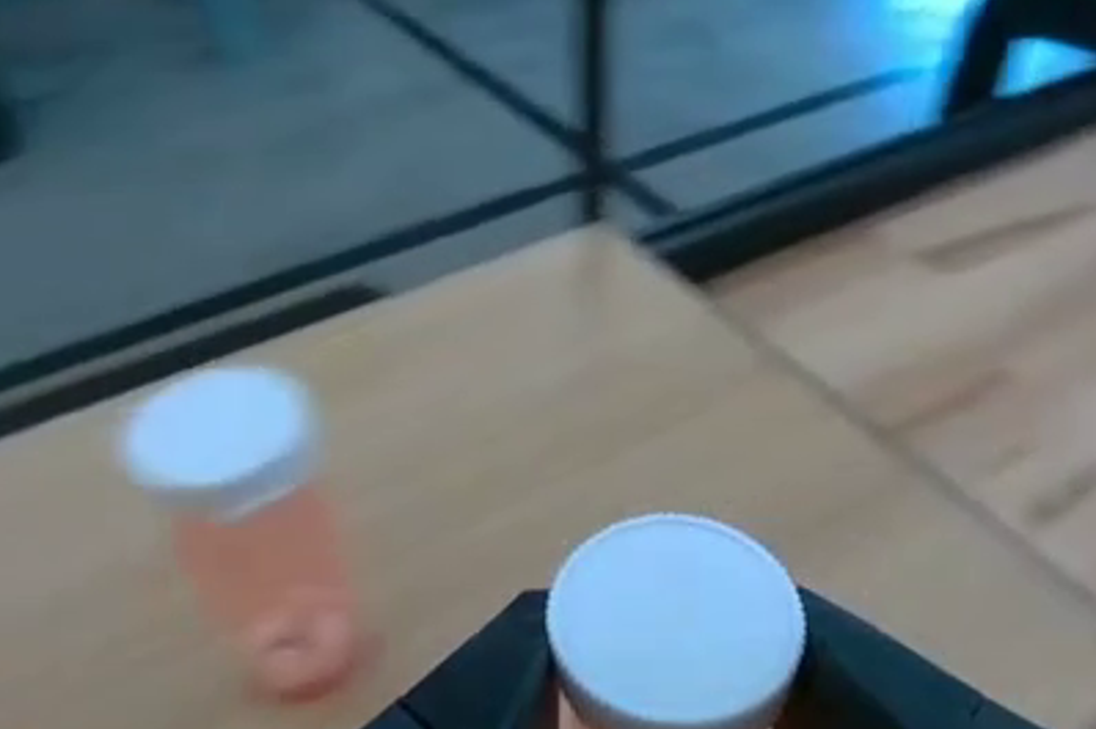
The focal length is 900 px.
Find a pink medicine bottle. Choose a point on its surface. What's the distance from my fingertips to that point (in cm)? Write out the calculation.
Where the fingertips would meet: at (659, 632), depth ≈ 11.0 cm
Pink medicine bottle: at (673, 595), depth ≈ 9.4 cm
Ahead = object depth - fingertip depth = 9.4 - 11.0 = -1.6 cm
Right of the fingertips ≈ 0.0 cm
Down from the fingertips ≈ -0.6 cm
Total distance = sqrt(ahead^2 + right^2 + down^2) = sqrt((-1.6)^2 + 0.0^2 + (-0.6)^2) = 1.7 cm
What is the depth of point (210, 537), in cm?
13.2
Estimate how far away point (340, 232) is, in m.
1.94
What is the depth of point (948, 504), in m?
0.20
